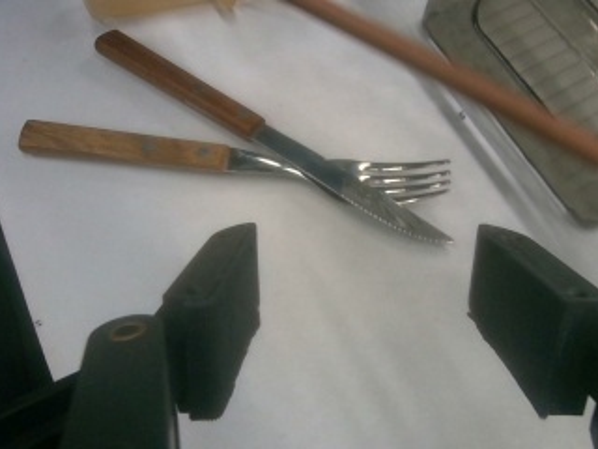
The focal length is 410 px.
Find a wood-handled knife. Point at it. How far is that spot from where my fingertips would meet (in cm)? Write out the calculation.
Where the fingertips would meet: at (360, 248), depth ≈ 11.2 cm
Wood-handled knife: at (118, 47), depth ≈ 20.6 cm
Forward = object depth − fingertip depth = 20.6 − 11.2 = 9.4 cm
Right of the fingertips ≈ -11.6 cm
Down from the fingertips ≈ -9.7 cm
Distance = √(forward² + right² + down²) = √(9.4² + (-11.6)² + (-9.7)²) = 17.8 cm
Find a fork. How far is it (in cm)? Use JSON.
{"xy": [412, 182], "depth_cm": 20.2}
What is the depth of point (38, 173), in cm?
19.2
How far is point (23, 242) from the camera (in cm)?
18.2
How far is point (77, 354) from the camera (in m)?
0.17
